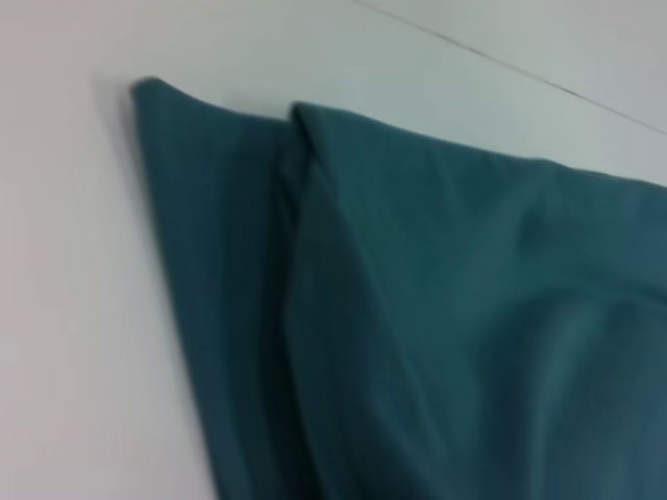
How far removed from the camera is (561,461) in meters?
0.274

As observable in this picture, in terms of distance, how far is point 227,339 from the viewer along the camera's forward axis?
0.215 metres

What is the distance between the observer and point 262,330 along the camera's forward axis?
222mm

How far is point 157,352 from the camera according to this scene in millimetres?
204

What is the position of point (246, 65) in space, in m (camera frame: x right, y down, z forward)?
(-0.037, -0.087, 0.291)

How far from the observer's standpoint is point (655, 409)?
0.335 meters

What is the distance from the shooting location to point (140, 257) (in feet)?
0.708

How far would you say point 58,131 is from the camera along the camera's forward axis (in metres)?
0.220

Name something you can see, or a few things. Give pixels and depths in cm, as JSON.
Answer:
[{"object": "blue shirt", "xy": [417, 311], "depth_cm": 26.7}]

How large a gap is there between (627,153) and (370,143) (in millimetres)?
299

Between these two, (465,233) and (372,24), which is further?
(372,24)

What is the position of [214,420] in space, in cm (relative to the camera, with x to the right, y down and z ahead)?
(-3.6, 5.3, 20.2)

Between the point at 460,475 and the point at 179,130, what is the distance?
0.166 m

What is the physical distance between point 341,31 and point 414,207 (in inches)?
4.55

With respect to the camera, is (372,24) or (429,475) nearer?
(429,475)

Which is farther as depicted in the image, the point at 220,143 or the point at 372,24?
the point at 372,24

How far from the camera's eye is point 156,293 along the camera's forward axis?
21.3 cm

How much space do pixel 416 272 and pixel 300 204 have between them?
0.211 ft
